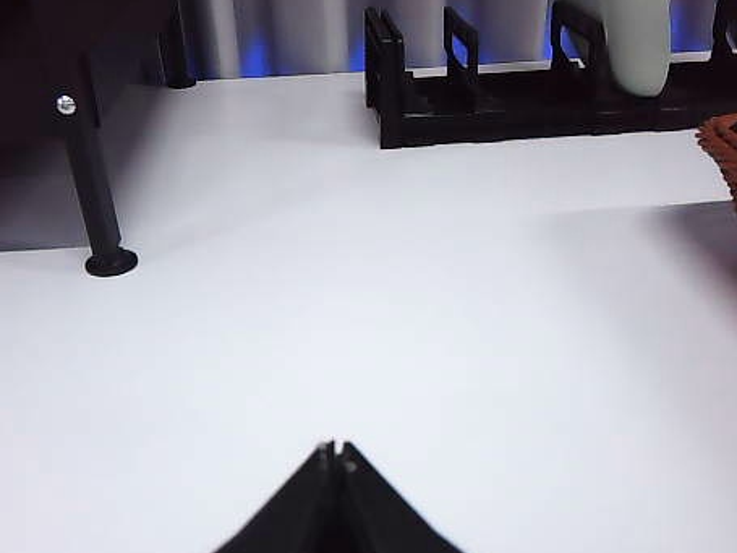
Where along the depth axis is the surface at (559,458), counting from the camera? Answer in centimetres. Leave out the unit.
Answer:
27.6
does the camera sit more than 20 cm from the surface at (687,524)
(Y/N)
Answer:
Y
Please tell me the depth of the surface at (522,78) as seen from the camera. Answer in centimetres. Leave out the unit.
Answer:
64.6
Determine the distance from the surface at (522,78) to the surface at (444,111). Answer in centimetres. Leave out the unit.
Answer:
10.7
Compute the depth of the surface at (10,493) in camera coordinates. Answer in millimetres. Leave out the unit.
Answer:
260
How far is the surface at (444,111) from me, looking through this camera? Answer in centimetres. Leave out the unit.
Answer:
57.9
